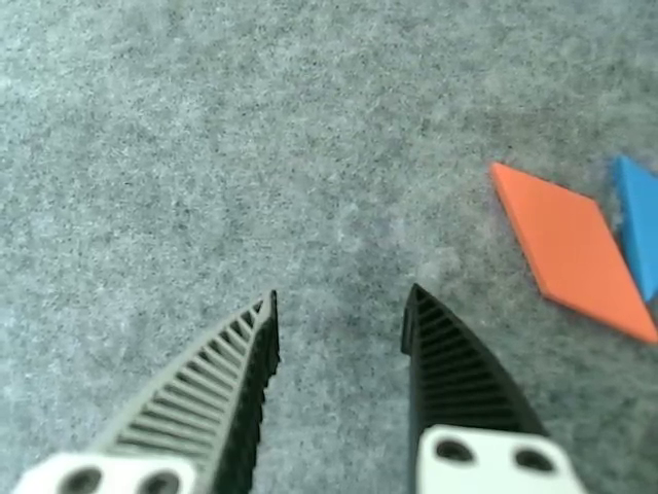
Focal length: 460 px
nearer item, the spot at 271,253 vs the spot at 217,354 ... The spot at 217,354
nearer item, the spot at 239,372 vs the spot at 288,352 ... The spot at 239,372
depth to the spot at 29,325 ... 18.2 cm
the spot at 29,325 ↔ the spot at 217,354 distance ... 12.6 cm
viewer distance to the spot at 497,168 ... 16.3 cm
